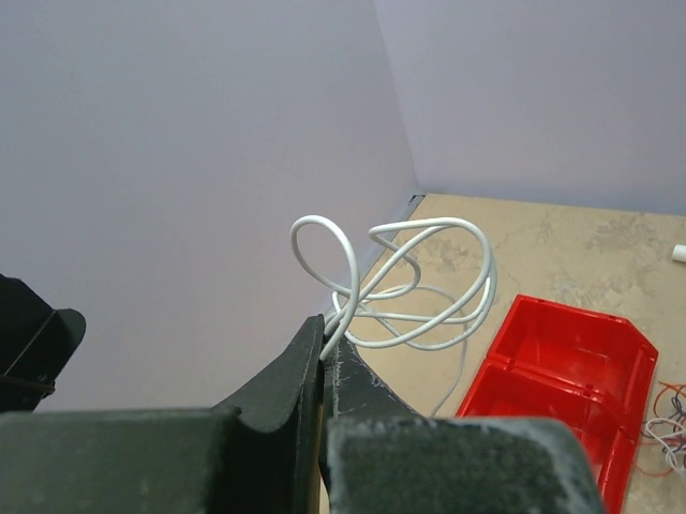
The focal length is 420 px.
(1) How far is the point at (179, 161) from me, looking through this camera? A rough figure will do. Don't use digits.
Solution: five hundred forty-eight millimetres
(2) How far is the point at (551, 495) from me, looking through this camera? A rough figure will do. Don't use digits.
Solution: thirty millimetres
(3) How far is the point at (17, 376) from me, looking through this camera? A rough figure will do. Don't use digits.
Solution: two hundred twenty-six millimetres
